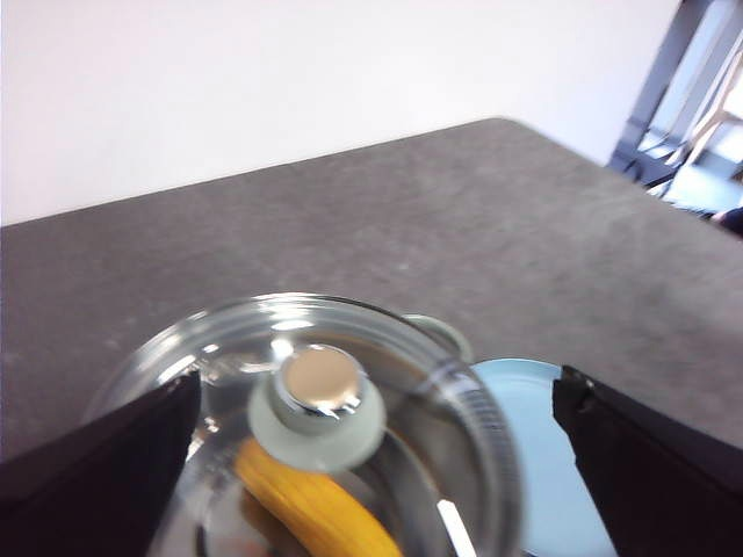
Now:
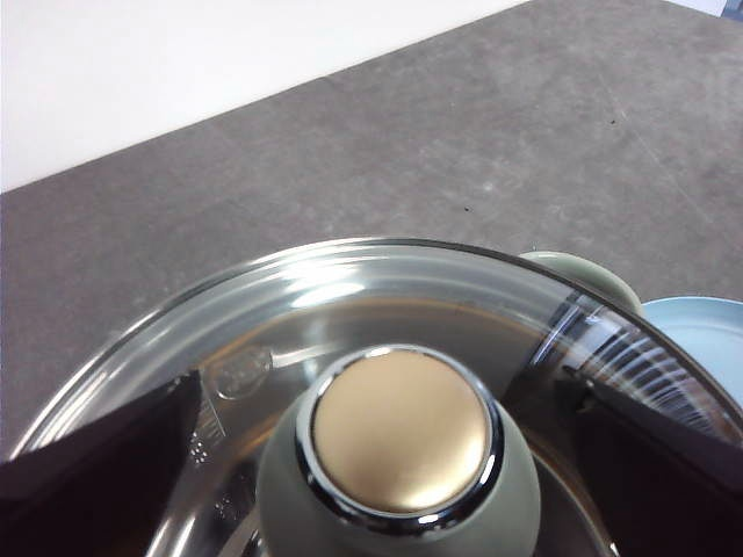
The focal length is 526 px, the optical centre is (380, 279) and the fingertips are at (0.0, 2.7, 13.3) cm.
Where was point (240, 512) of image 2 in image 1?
[223, 445]
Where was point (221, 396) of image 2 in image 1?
[210, 383]
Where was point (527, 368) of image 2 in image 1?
[410, 389]
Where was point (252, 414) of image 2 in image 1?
[226, 402]
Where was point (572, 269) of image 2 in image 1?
[433, 327]
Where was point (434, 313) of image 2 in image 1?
[355, 347]
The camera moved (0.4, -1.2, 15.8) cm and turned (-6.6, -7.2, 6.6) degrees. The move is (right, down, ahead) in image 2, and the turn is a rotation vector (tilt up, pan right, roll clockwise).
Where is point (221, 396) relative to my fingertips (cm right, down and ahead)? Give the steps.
Same point in image 1: (210, 383)
Lens distortion: small
With the camera's turn undone = (210, 383) rotated by (6.6, 7.2, -6.6) degrees = (292, 333)
Parallax in x = 292 - 221 = 71 px
Pixels from centre = 292 - 380 = -88 px
Depth = (focal length · move right - pixels from centre · move ahead) / parallax = (526 · 0.4 - (-88) · 15.8) / 71 = (210.4 - (-1390.4)) / 71 = 1600.8 / 71 = 22.5 cm
Right of the camera = (x - centre x) · depth / focal length = (221 - 380) · 22.5 / 526 = -6.8 cm
Down from the camera = (y - centre y) · depth / focal length = (396 - 279) · 22.5 / 526 = 5.0 cm
From the fingertips = (right, down, depth) - fingertips = (-6.8, 5.0, 22.5) - (0.0, 2.7, 13.3) = (-6.8, 2.3, 9.2) cm
Would the fingertips close on that exact spot? no
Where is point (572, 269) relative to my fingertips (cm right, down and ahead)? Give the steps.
Same point in image 1: (433, 327)
Lens distortion: small
With the camera's turn undone = (433, 327) rotated by (6.6, 7.2, -6.6) degrees = (502, 256)
Parallax in x = 502 - 572 = -70 px
Pixels from centre = 502 - 380 = 122 px
Depth = (focal length · move right - pixels from centre · move ahead) / parallax = (526 · 0.4 - 122 · 15.8) / (-70) = (210.4 - 1927.6) / (-70) = -1717.2 / (-70) = 24.5 cm
Right of the camera = (x - centre x) · depth / focal length = (572 - 380) · 24.5 / 526 = 8.9 cm
Down from the camera = (y - centre y) · depth / focal length = (269 - 279) · 24.5 / 526 = -0.5 cm
From the fingertips = (right, down, depth) - fingertips = (8.9, -0.5, 24.5) - (0.0, 2.7, 13.3) = (8.9, -3.2, 11.2) cm
Would the fingertips close on that exact spot? no
